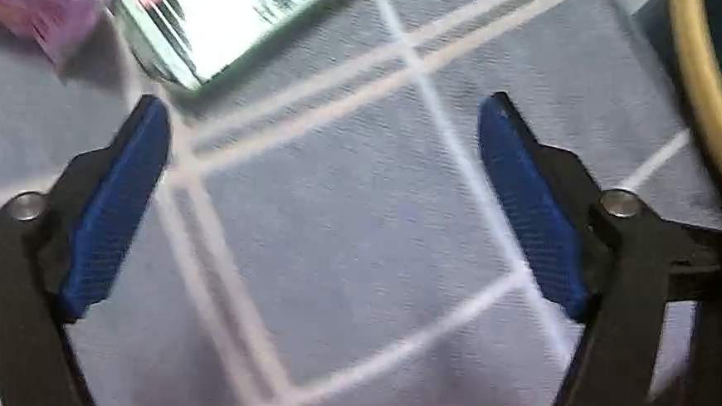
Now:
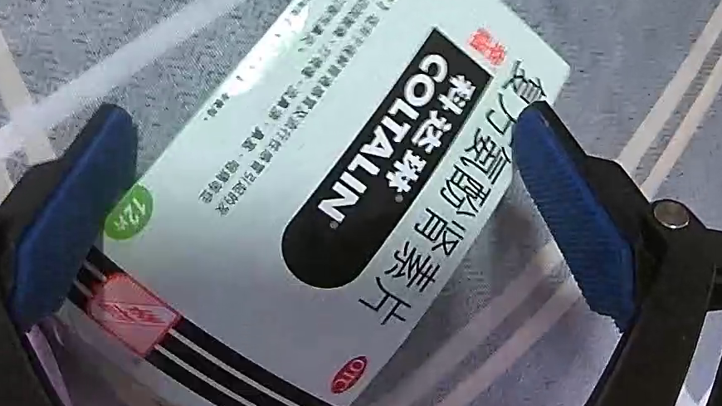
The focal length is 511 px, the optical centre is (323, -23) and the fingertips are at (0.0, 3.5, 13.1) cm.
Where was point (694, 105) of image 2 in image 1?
[517, 10]
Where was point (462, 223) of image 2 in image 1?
out of view
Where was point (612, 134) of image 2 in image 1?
[436, 4]
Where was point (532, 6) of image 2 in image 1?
out of view
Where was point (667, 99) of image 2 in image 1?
out of view
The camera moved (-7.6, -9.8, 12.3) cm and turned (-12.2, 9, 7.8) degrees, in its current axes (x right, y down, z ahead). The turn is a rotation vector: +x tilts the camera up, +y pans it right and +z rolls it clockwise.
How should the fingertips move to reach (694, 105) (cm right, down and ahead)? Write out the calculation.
Same point in image 1: (517, 10)
Lens distortion: too large to triangulate
Estimated depth ≈ 14.8 cm
Right of the camera ≈ 13.7 cm
Down from the camera ≈ 4.7 cm
From the fingertips = (right, down, depth) − fingertips = (13.7, 4.7, 14.8) − (0.0, 3.5, 13.1) = (13.7, 1.2, 1.7) cm
Between the fingers? no
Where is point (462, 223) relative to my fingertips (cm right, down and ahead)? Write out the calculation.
Same point in image 1: out of view, so can't triangulate
Estimated depth ≈ 10.4 cm
Right of the camera ≈ 3.2 cm
Down from the camera ≈ 5.6 cm
From the fingertips = (right, down, depth) − fingertips = (3.2, 5.6, 10.4) − (0.0, 3.5, 13.1) = (3.2, 2.1, -2.7) cm
Between the fingers? maybe
